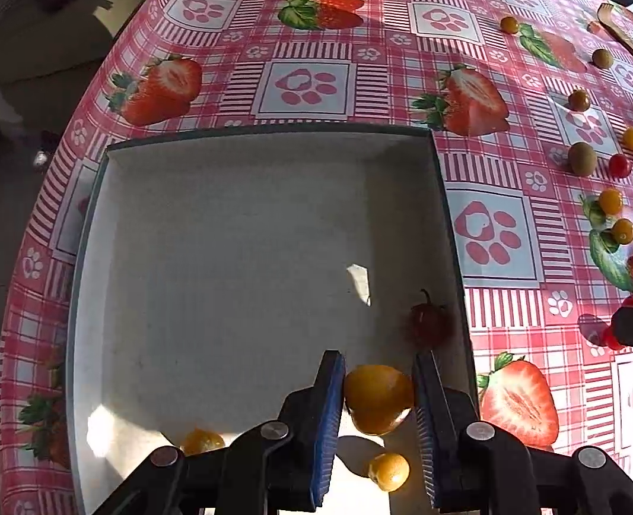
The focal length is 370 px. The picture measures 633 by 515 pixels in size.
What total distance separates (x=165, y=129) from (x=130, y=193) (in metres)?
0.06

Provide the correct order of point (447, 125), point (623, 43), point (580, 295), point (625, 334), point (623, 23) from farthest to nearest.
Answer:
point (623, 23) → point (623, 43) → point (447, 125) → point (580, 295) → point (625, 334)

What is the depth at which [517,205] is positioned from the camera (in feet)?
0.74

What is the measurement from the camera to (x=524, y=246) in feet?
0.70

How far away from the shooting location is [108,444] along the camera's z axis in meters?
0.17

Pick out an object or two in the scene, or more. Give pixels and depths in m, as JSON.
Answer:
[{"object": "grey square tray", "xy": [150, 242], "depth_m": 0.219}, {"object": "dark red tomato", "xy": [428, 322], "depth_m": 0.181}, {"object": "yellow cherry tomato", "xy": [379, 403], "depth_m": 0.106}]

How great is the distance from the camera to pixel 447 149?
0.797 ft

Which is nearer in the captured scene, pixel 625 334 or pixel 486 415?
pixel 625 334

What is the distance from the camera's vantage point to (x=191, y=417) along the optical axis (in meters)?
0.18

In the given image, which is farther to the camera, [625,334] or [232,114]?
[232,114]

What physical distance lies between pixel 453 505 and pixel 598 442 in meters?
0.20

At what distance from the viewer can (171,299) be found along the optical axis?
0.20 m

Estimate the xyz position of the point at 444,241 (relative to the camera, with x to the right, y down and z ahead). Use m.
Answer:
(0.068, -0.009, 0.187)

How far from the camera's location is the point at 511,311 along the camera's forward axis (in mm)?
199

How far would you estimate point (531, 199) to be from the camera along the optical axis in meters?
0.23

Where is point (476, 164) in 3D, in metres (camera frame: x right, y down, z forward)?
(0.112, -0.067, 0.236)

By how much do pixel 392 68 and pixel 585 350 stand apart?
0.27m

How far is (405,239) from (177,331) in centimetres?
14.5
